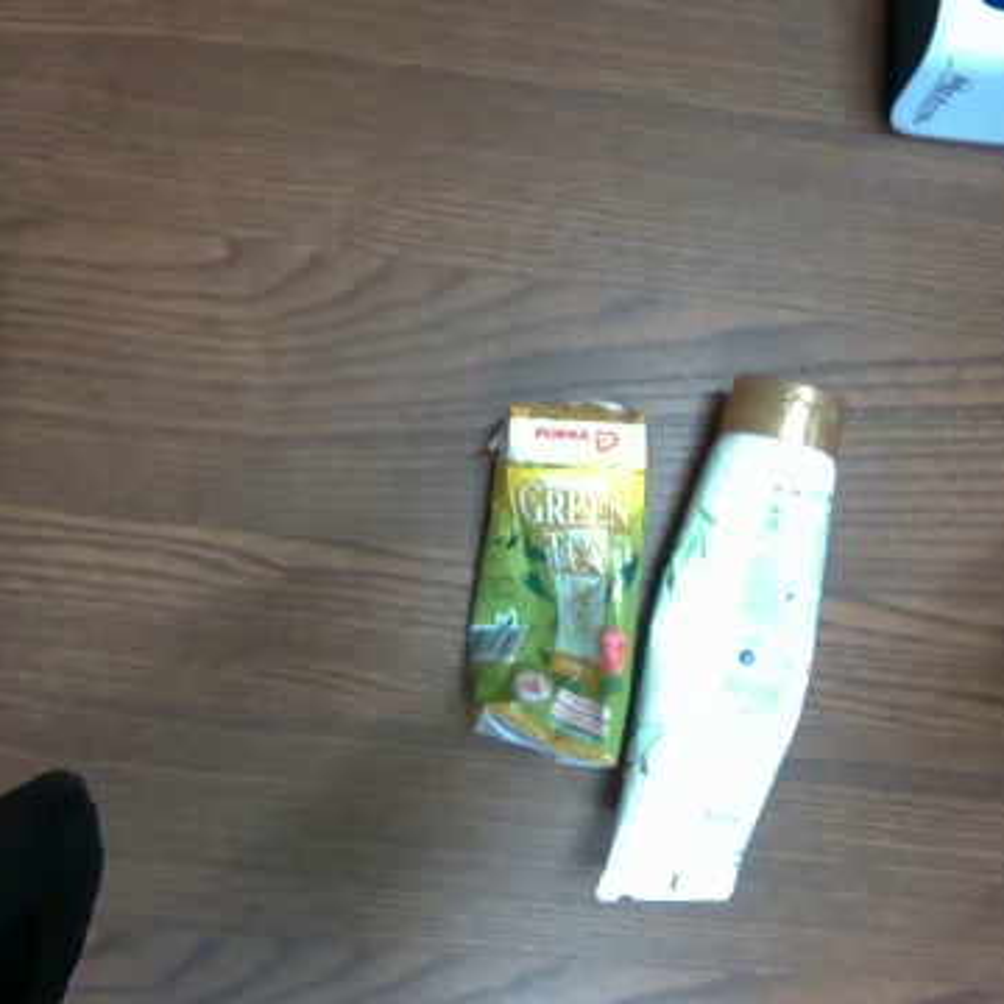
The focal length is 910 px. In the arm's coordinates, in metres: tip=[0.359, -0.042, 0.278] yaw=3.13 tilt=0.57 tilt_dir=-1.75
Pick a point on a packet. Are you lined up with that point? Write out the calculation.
Packet: pixel (559, 584)
Where the gripper would land: (482, 662)
Offset right in the picture ≈ 0.028 m
Offset up in the picture ≈ 0.030 m
Picture right, in the arm's axes = (cos(yaw), sin(yaw)) = (cos(3.13), sin(3.13)) = (-1.000, 0.012)
Picture up, in the arm's axes = (-sin(yaw), cos(yaw)) = (-0.012, -1.000)
Move = offset right × picture right + offset up × picture up = 0.028 × (-1.000, 0.012) + 0.030 × (-0.012, -1.000) = (-0.028, -0.030) m
Target = tip + move = (0.359, -0.042) + (-0.028, -0.030) = (0.331, -0.072) m
Distance to move = √((-0.028)² + (-0.030)²) = 0.041 m
Lined up (within 0.02 m)? 0.041 ≥ 0.02, so no
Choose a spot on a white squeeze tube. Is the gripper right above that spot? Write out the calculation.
White squeeze tube: pixel (737, 609)
Where the gripper would land: (482, 662)
Offset right in the picture ≈ 0.098 m
Offset up in the picture ≈ 0.021 m
Picture right, in the arm's axes = (cos(yaw), sin(yaw)) = (cos(3.13), sin(3.13)) = (-1.000, 0.012)
Picture up, in the arm's axes = (-sin(yaw), cos(yaw)) = (-0.012, -1.000)
Move = offset right × picture right + offset up × picture up = 0.098 × (-1.000, 0.012) + 0.021 × (-0.012, -1.000) = (-0.098, -0.020) m
Target = tip + move = (0.359, -0.042) + (-0.098, -0.020) = (0.261, -0.062) m
Distance to move = √((-0.098)² + (-0.020)²) = 0.100 m
Lined up (within 0.02 m)? 0.100 ≥ 0.02, so no
